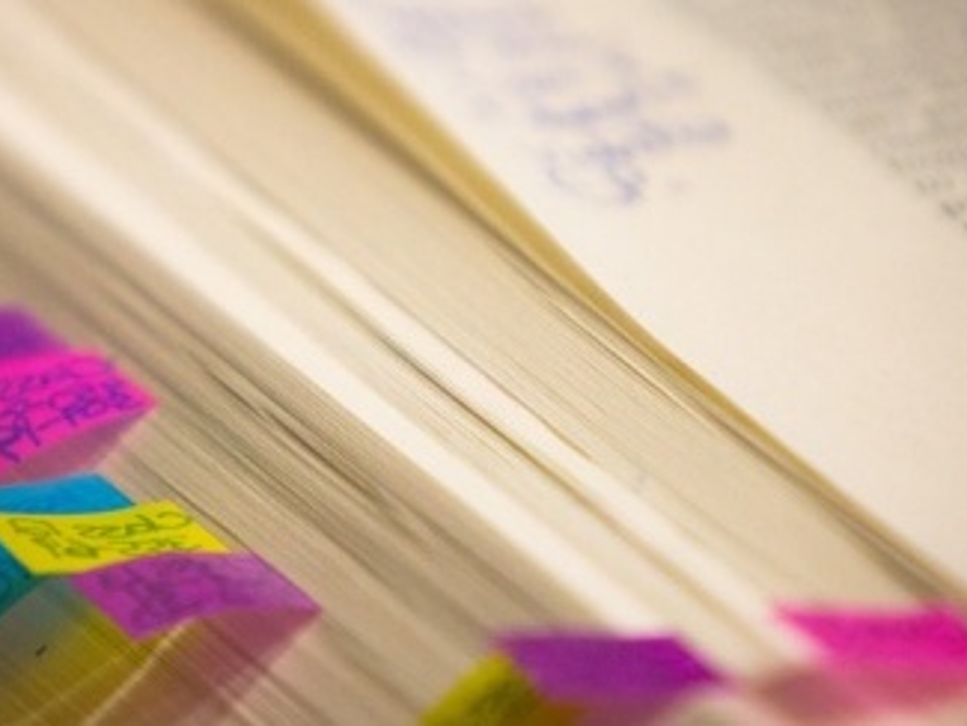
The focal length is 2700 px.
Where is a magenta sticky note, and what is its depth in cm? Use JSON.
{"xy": [28, 415], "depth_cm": 17.7}
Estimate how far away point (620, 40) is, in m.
0.211
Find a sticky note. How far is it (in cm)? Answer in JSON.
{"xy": [96, 537], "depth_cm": 16.7}
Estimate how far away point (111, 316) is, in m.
0.182
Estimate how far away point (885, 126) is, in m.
0.202
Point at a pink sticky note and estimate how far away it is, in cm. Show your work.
Pixel: (188, 590)
Opposite edges: (78, 590), (299, 587)
Size in pixels = √((299 - 78)² + (590 - 587)²) = 221 px
True size ≈ 1.3 cm
Distance = focal length · true size / size in pixels = 2700 · 1.3 / 221 = 15.9 cm
